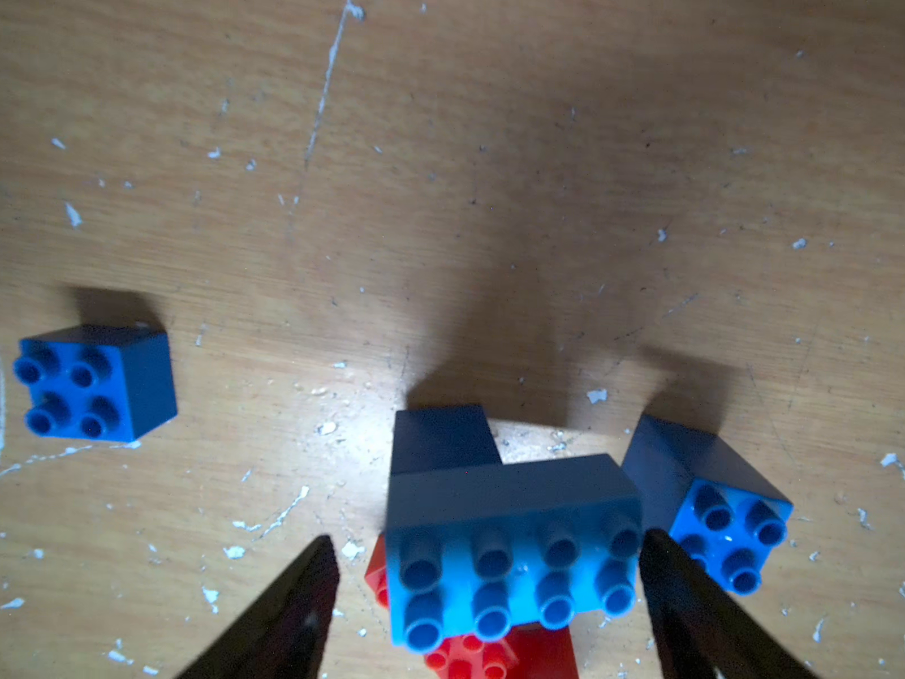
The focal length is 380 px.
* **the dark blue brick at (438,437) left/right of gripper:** left
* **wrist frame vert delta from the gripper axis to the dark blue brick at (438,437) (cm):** 0.8 up
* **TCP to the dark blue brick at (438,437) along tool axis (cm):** 3.1
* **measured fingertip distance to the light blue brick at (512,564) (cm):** 2.2
